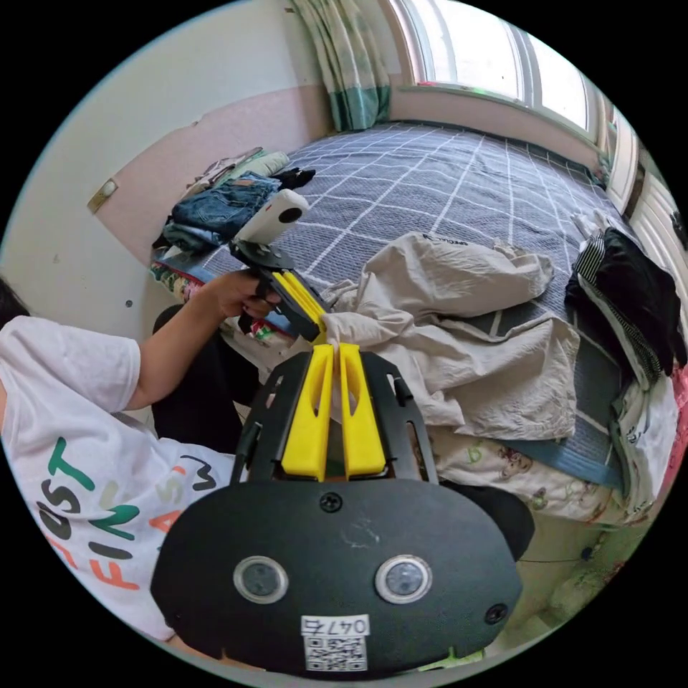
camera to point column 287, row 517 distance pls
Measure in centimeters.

Around 4.1 cm.

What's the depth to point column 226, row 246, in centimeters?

Around 52.4 cm.

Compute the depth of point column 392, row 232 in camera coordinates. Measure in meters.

Around 0.412 m.

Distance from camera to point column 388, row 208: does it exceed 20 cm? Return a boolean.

True

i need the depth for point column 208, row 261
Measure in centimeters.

Around 50.6 cm.

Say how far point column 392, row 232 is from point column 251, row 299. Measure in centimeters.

Around 35.3 cm.

